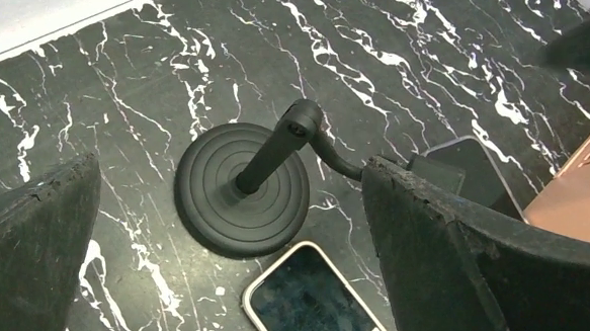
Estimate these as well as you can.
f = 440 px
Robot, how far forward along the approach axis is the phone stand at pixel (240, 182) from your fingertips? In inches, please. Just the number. 3.6
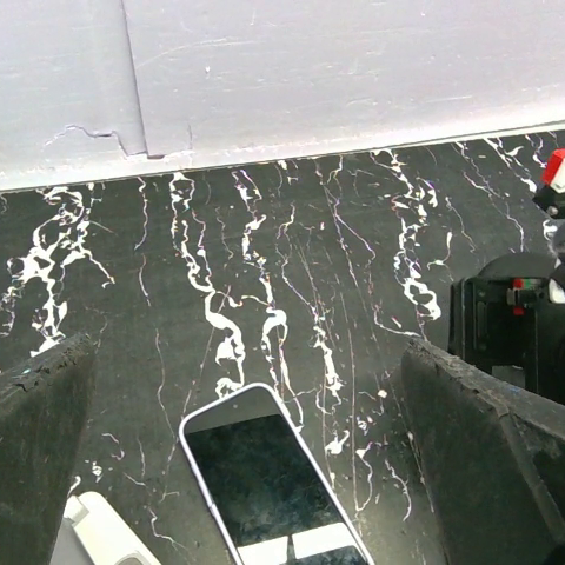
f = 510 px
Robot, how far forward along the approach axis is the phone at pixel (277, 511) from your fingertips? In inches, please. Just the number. 0.7
